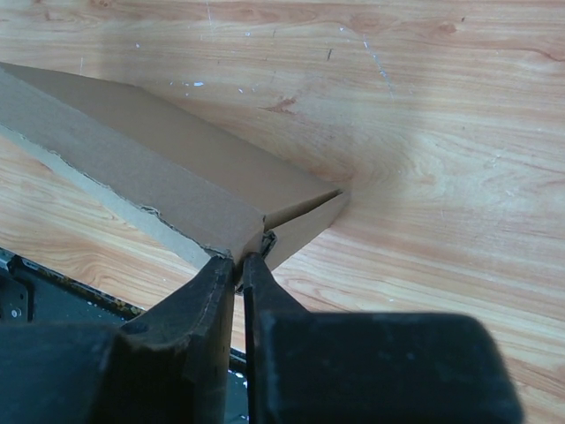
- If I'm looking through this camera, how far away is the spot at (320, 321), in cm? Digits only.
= 3.5
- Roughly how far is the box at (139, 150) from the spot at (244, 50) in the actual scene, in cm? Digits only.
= 15.2
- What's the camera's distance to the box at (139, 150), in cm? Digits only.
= 16.1
